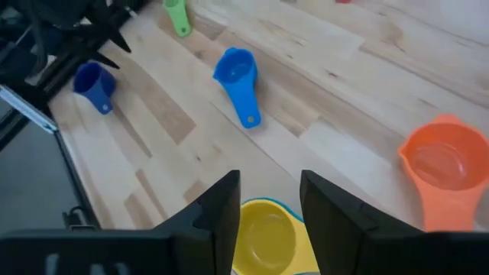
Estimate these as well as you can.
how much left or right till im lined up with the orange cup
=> 199mm to the right
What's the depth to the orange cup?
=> about 262mm
